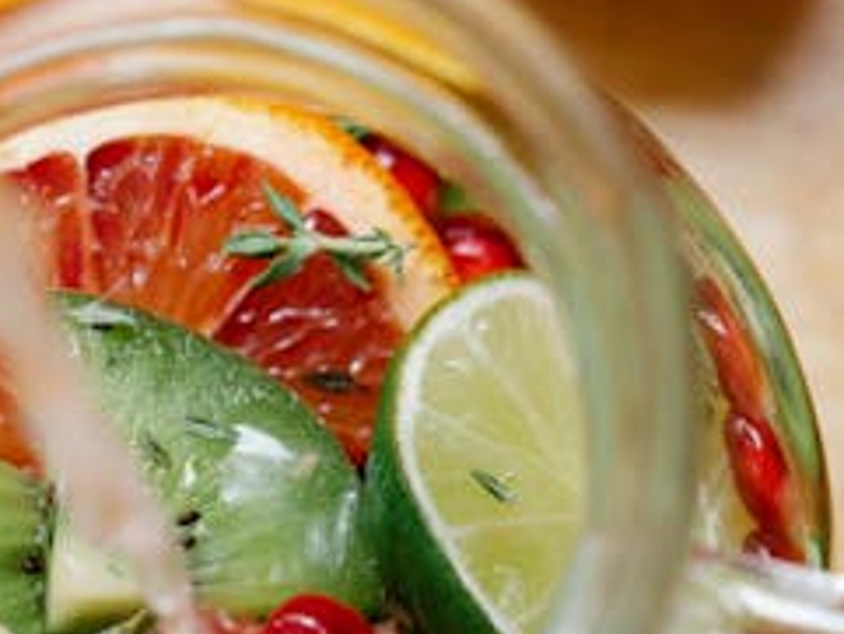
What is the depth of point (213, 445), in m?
0.489
